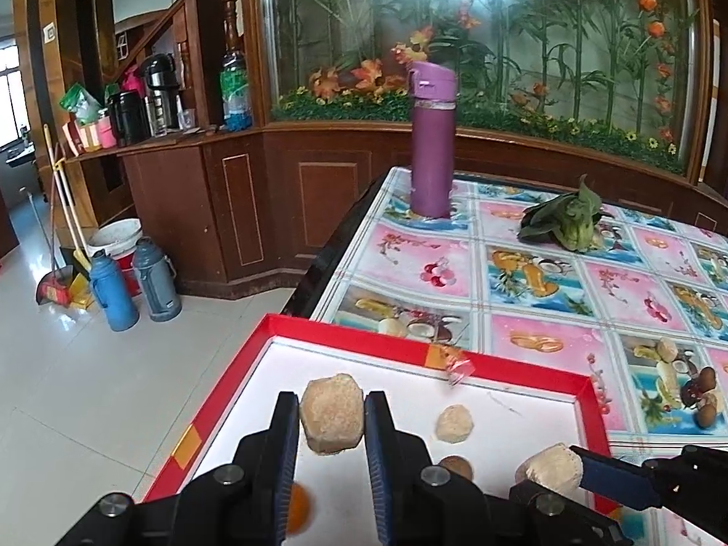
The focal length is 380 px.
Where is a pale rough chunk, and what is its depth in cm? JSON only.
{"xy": [331, 422], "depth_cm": 11.1}
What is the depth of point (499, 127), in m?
1.147
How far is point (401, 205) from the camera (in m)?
0.547
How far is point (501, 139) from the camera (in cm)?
110.4
